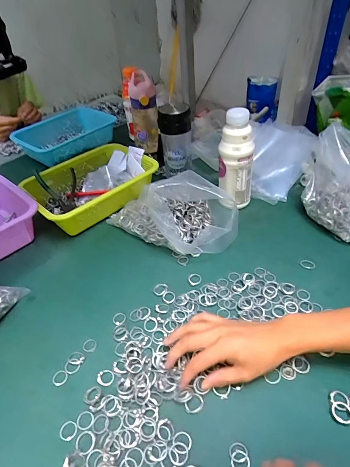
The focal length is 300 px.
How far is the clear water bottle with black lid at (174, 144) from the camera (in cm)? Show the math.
Endpoints: (170, 103), (174, 175)
Actual span ≈ 16.1 cm
Apparent span = √((174 - 170)² + (175 - 103)²) = 72 px
Distance = focal length × actual span / apparent span = 300 × 16.1 / 72 = 67.1 cm
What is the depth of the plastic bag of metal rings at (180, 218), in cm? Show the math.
Endpoints: (107, 220), (238, 219)
Actual span ≈ 23.7 cm
Apparent span = √((238 - 107)² + (220 - 219)²) = 131 px
Distance = focal length × actual span / apparent span = 300 × 23.7 / 131 = 54.3 cm
